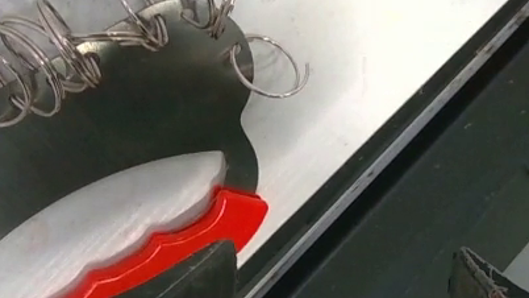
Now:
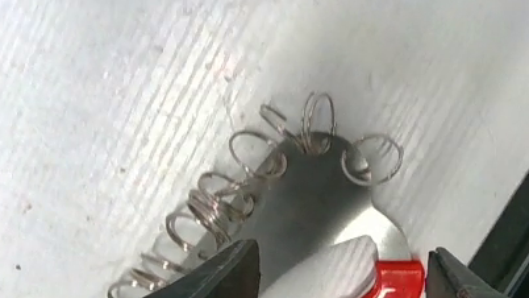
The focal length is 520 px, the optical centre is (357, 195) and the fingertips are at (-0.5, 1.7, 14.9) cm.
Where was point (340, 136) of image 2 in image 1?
[235, 23]
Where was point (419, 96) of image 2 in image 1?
[323, 14]
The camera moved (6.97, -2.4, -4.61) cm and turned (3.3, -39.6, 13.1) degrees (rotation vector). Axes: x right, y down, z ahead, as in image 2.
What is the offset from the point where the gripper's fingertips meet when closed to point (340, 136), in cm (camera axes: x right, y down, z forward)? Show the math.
Same point in image 1: (235, 23)
Lens distortion: small
Without the rotation = (235, 23) rotated by (-3.3, 39.6, -13.1) degrees = (574, 37)
Shift in x = 574 - 340 = 234 px
Pixels from centre = 574 - 357 = 217 px
Depth = (focal length * move right - pixels from centre * move ahead) / shift = (520 * 6.97 - 217 * (-4.61)) / 234 = (3624.4 - (-1000.37)) / 234 = 4624.77 / 234 = 19.8 cm
Right of the camera = (x - centre x) * depth / focal length = (340 - 357) * 19.8 / 520 = -0.6 cm
Down from the camera = (y - centre y) * depth / focal length = (136 - 195) * 19.8 / 520 = -2.2 cm
From the fingertips = (right, down, depth) - fingertips = (-0.6, -2.2, 19.8) - (-0.5, 1.7, 14.9) = (-0.1, -3.9, 4.9) cm
Between the fingers? no
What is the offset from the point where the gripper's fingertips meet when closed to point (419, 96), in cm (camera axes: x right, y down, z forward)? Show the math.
Same point in image 1: (323, 14)
Lens distortion: small
Without the rotation = (323, 14) rotated by (-3.3, 39.6, -13.1) degrees = (675, -16)
Shift in x = 675 - 419 = 256 px
Pixels from centre = 675 - 357 = 318 px
Depth = (focal length * move right - pixels from centre * move ahead) / shift = (520 * 6.97 - 318 * (-4.61)) / 256 = (3624.4 - (-1465.98)) / 256 = 5090.38 / 256 = 19.9 cm
Right of the camera = (x - centre x) * depth / focal length = (419 - 357) * 19.9 / 520 = 2.4 cm
Down from the camera = (y - centre y) * depth / focal length = (96 - 195) * 19.9 / 520 = -3.8 cm
From the fingertips = (right, down, depth) - fingertips = (2.4, -3.8, 19.9) - (-0.5, 1.7, 14.9) = (2.9, -5.5, 5.0) cm
Between the fingers? no
